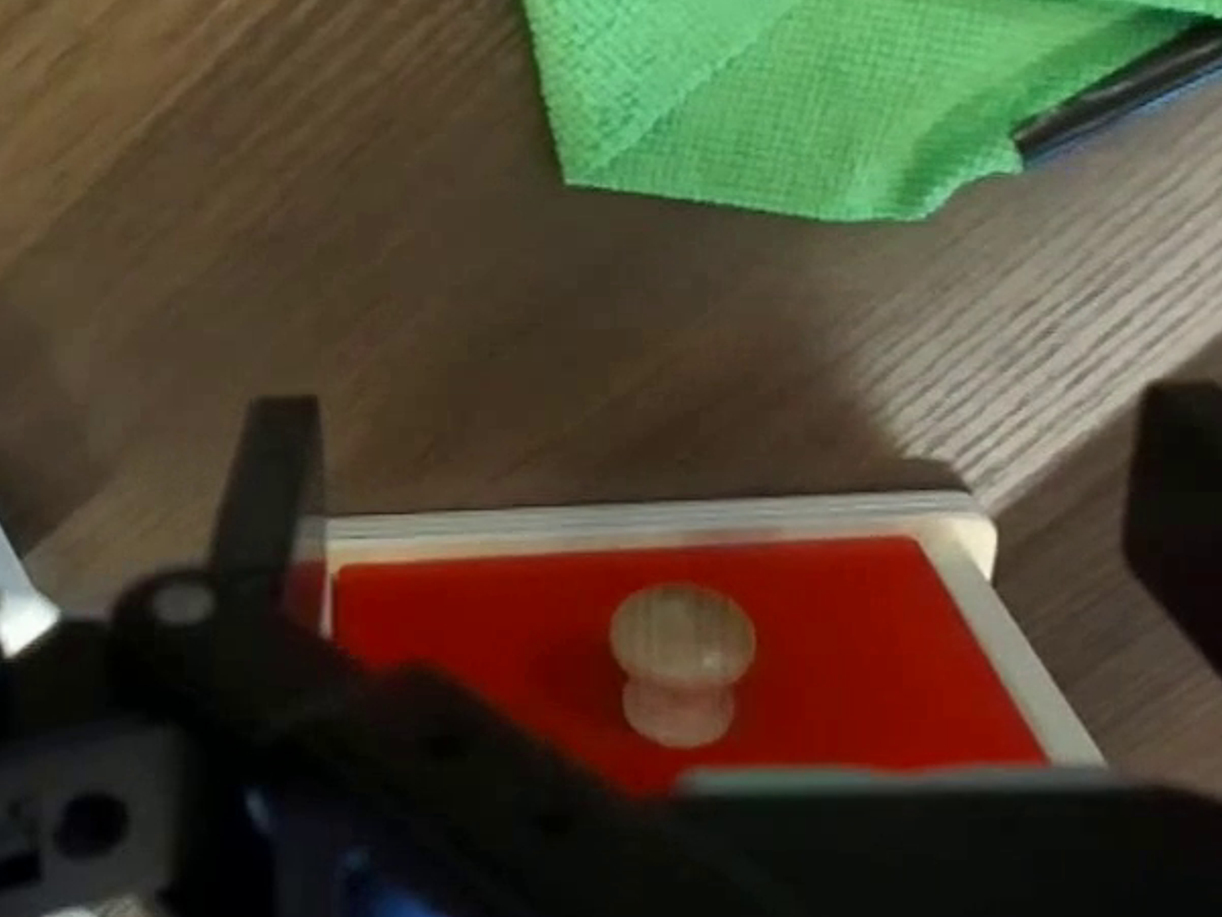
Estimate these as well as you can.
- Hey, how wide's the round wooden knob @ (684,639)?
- approximately 21 millimeters
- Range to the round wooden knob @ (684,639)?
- approximately 247 millimeters
